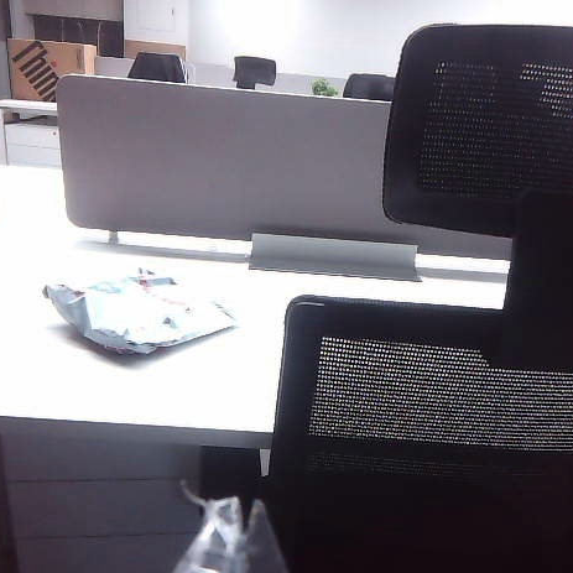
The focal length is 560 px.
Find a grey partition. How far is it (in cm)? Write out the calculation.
Pixel: (209, 162)
Edge pixels: (278, 232), (288, 94)
Apparent span = √((288 - 278)² + (232 - 94)²) = 138 px
Real span ≈ 29.3 cm
Depth = focal length × real span / apparent span = 560 × 29.3 / 138 = 118.9 cm
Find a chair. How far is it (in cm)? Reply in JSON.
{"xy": [482, 447], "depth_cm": 51.9}
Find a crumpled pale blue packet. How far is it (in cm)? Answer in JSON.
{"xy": [135, 316], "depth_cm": 85.0}
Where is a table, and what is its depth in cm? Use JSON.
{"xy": [0, 359], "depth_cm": 77.3}
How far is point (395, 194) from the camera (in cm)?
45.9
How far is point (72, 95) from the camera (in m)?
1.15
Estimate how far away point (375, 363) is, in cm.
47.3
